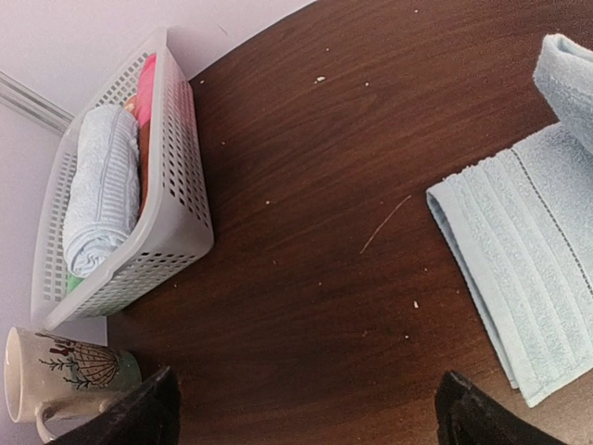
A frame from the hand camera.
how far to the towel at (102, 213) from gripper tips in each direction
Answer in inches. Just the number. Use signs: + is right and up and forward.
-6.0, +0.7, +4.9

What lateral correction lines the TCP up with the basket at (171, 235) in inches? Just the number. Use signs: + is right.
-4.0

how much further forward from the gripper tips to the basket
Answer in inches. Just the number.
5.3

